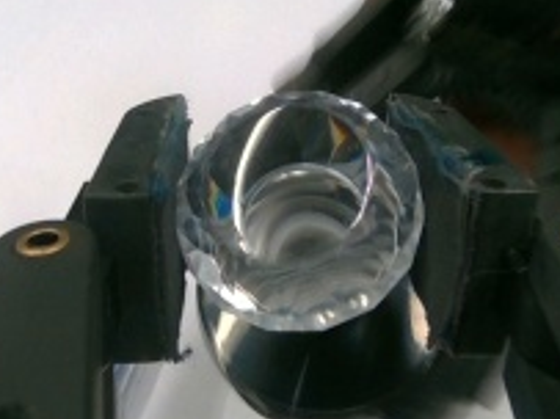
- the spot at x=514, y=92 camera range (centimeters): 16
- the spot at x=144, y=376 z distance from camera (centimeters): 24
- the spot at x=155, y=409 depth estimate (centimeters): 23
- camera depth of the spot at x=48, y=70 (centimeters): 37
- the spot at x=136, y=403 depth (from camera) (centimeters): 23
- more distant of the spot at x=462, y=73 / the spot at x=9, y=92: spot at x=9, y=92
